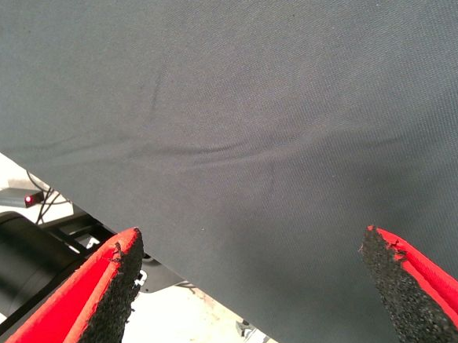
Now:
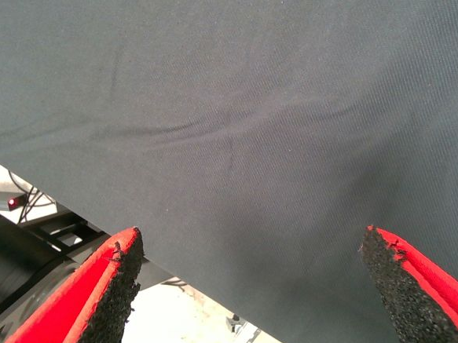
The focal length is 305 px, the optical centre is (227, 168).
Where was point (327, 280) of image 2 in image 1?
[365, 307]
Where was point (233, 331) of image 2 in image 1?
[243, 335]
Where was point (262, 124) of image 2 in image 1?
[306, 149]
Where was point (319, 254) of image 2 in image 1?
[358, 281]
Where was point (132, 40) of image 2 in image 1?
[175, 60]
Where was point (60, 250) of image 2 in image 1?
[79, 252]
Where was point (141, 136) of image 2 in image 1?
[179, 155]
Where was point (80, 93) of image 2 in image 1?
[120, 111]
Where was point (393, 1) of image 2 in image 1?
[453, 29]
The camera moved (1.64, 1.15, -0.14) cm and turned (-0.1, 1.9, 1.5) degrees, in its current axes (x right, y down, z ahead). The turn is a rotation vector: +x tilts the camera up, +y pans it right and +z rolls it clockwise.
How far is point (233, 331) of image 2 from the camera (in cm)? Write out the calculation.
Same point in image 1: (243, 335)
Lens distortion: small
With the camera's turn undone = (243, 335) rotated by (0.1, -1.9, -1.5) degrees = (237, 334)
Shift in x = 237 - 233 = 4 px, too small to triangulate
Depth by eye ≈ 128.3 cm
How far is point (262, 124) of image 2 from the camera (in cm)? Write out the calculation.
Same point in image 1: (306, 149)
Lens distortion: small
With the camera's turn undone = (306, 149) rotated by (0.1, -1.9, -1.5) degrees = (295, 147)
Shift in x = 295 - 262 = 33 px
Pixels from centre = 295 - 227 = 68 px
Depth = (focal length × move right - pixels from centre × move ahead) / shift = (305 × 1.64 - 68 × (-0.14)) / 33 = (500.2 - (-9.52)) / 33 = 509.72 / 33 = 15.4 cm
